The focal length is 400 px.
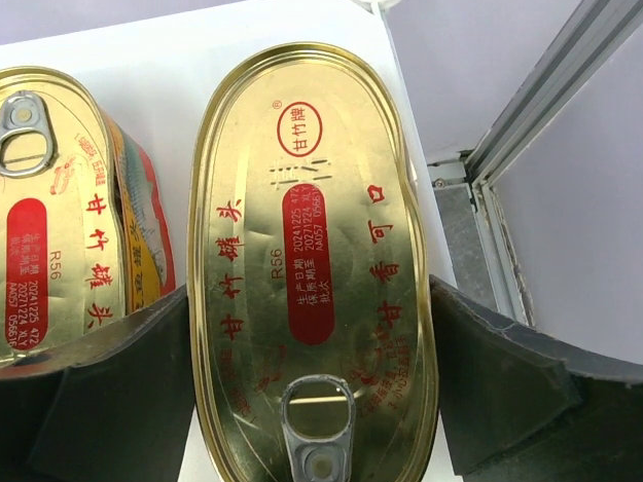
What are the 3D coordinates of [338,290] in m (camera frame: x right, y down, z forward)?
(0.005, 0.015, 0.119)

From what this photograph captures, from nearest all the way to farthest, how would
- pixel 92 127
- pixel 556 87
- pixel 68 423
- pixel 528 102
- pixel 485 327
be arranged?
pixel 68 423, pixel 485 327, pixel 92 127, pixel 556 87, pixel 528 102

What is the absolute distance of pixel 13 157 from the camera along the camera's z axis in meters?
0.139

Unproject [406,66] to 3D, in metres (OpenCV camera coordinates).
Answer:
(0.066, -0.136, 0.311)

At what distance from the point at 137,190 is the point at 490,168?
17.34 inches

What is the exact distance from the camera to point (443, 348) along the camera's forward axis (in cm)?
12.1

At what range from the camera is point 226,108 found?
0.134 metres

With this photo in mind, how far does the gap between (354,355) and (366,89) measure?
83 mm

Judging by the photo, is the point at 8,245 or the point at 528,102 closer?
the point at 8,245

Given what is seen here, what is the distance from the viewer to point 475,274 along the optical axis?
1.539 feet

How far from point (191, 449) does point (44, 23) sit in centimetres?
22.3

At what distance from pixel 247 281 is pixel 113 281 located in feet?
0.142

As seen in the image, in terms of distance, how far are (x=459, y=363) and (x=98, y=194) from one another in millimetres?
124

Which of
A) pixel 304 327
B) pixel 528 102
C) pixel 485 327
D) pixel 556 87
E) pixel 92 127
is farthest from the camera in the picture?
pixel 528 102

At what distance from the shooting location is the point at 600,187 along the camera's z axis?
0.340 m

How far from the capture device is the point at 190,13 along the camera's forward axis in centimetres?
19.3

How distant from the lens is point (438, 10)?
0.858 feet

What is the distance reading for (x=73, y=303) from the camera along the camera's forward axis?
0.409 feet

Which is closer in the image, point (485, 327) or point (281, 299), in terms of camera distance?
point (485, 327)

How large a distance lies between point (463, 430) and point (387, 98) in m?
0.100

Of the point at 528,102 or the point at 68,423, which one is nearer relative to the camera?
the point at 68,423

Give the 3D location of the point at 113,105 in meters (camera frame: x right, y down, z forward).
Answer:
(-0.095, -0.062, 0.182)

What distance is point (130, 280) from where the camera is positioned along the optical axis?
0.125 m
